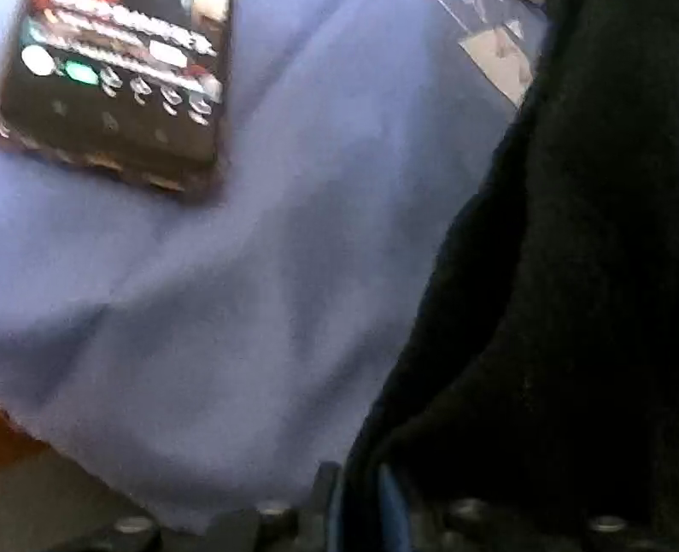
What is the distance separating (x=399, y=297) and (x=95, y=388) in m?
0.118

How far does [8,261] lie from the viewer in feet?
0.498

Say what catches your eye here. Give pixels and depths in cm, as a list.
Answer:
- blue bed sheet (228, 255): 19.5 cm
- smartphone (121, 26): 18.8 cm

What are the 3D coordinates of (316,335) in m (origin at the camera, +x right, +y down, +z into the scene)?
(-0.007, 0.019, 0.206)

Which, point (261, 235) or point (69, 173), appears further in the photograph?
point (261, 235)

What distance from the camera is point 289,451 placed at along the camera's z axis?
0.186m

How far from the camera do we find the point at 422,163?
27.7 centimetres

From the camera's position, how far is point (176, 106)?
0.191 m

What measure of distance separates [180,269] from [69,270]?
0.034m

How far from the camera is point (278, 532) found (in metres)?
0.098

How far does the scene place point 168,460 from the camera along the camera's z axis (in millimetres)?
167

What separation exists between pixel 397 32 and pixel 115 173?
0.185m

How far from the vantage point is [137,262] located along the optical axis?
0.175 m

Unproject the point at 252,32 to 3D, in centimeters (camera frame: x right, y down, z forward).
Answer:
(-3.5, -9.6, 23.7)

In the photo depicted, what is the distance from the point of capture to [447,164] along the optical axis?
0.291 m

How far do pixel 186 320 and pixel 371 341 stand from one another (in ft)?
0.228

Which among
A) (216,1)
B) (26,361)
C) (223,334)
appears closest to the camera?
(26,361)

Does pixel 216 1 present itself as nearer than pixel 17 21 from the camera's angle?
No
